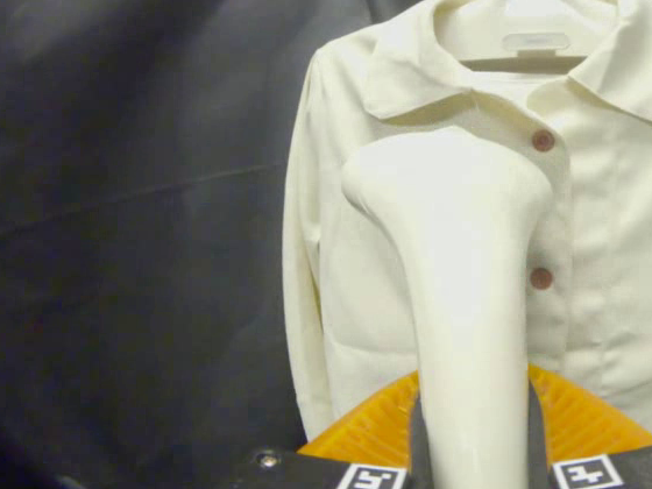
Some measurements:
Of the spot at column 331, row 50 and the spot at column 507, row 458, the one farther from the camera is the spot at column 331, row 50.
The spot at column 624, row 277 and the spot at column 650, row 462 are 18.9 centimeters apart.
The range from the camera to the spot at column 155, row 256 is 44.8 centimeters.
